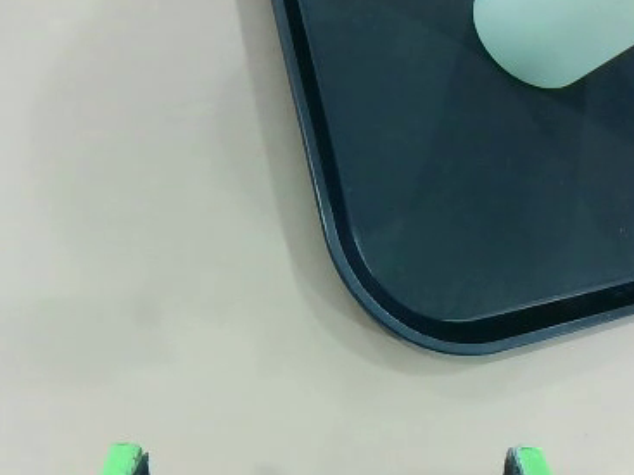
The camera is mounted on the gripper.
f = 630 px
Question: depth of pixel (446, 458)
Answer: Roughly 24.5 centimeters from the viewpoint.

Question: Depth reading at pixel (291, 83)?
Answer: Approximately 25.5 centimeters.

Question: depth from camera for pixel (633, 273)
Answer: Roughly 27.5 centimeters.

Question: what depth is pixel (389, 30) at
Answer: Around 27.8 centimeters.

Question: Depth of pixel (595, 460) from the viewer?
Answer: Maybe 25.6 centimeters.

